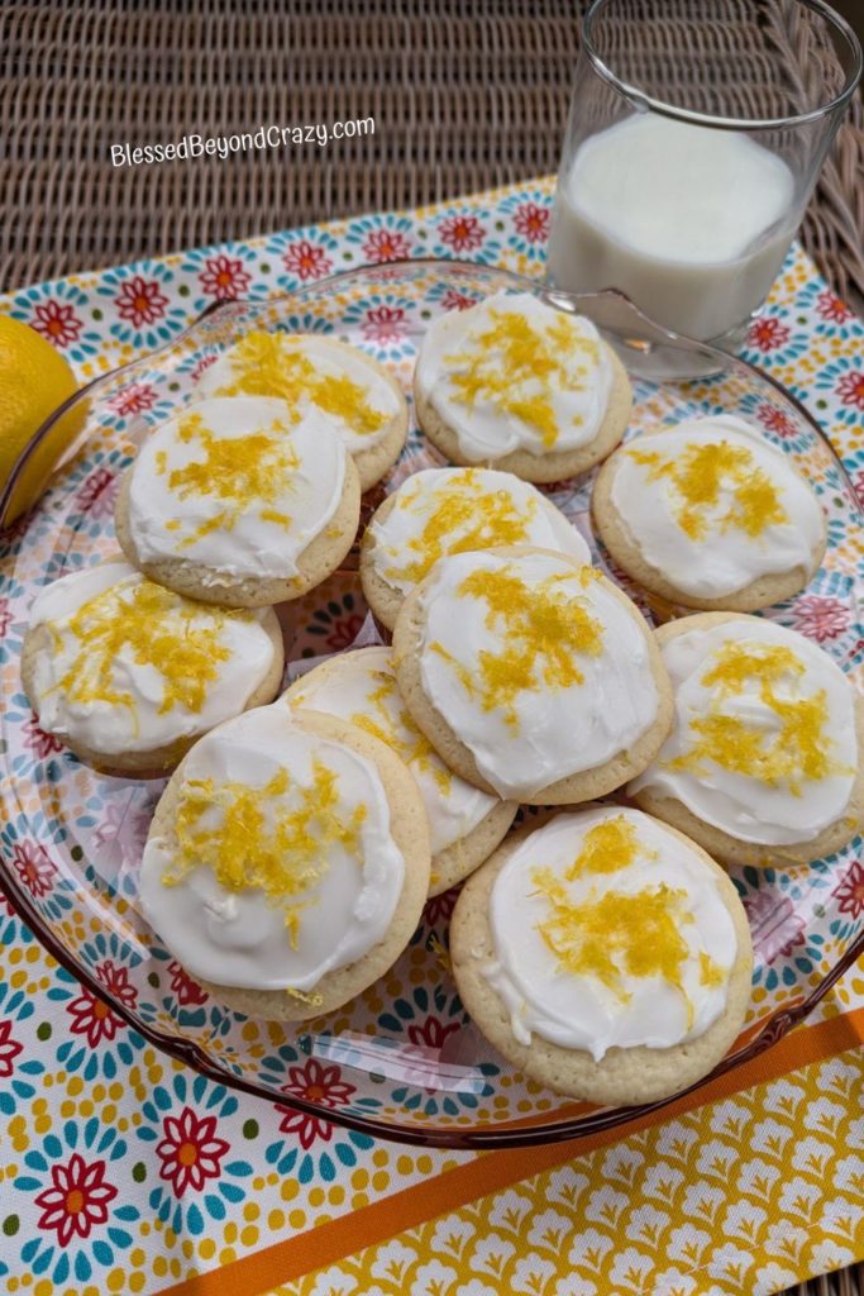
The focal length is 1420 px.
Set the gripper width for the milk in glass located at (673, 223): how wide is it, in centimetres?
approximately 7.4 centimetres
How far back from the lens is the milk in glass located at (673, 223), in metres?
approximately 0.450 metres
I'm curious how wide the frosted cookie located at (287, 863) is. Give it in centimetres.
approximately 7.1 centimetres
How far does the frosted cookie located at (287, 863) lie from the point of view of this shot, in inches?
approximately 12.7 inches
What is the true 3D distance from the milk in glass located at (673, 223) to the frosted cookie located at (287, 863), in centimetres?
approximately 24.8 centimetres
